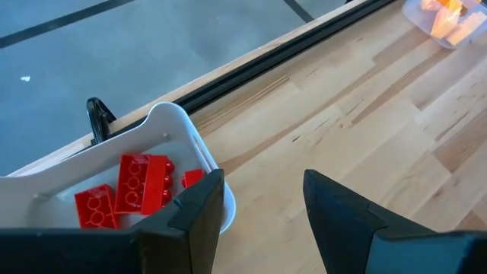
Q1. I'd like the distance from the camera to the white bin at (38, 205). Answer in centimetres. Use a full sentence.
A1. From the viewpoint of this photo, the white bin at (38, 205) is 26.4 centimetres away.

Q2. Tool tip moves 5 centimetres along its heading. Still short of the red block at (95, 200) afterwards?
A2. yes

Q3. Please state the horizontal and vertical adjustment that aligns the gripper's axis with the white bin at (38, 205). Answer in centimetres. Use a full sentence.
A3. Aiming the tool tip at the white bin at (38, 205) without moving forward requires 23.4 centimetres left and 10.2 centimetres down.

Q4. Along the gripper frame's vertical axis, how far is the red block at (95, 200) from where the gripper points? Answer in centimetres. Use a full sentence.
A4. The TCP, moving up or down in the tool frame to center on the red block at (95, 200), needs to go 9.5 centimetres down.

